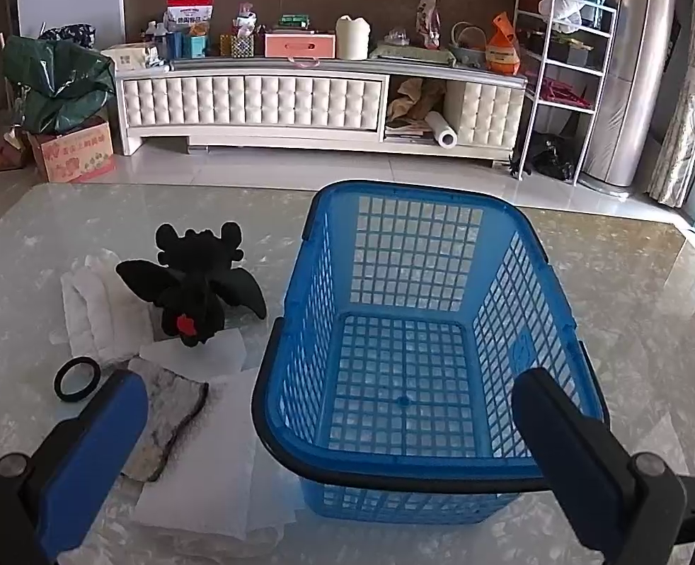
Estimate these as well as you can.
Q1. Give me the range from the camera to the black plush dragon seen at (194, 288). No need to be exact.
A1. 375 millimetres.

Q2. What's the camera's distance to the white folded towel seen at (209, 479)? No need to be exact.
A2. 278 millimetres.

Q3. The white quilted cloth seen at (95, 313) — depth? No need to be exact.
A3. 393 millimetres.

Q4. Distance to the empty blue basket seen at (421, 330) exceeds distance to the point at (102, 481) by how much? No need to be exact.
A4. 341 millimetres.

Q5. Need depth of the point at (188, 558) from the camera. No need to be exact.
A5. 229 millimetres.

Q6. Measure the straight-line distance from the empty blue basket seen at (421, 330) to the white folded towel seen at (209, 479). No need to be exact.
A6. 235 millimetres.

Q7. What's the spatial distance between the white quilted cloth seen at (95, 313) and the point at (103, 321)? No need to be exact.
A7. 18 millimetres.

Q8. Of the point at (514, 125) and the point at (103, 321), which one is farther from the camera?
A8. The point at (514, 125).

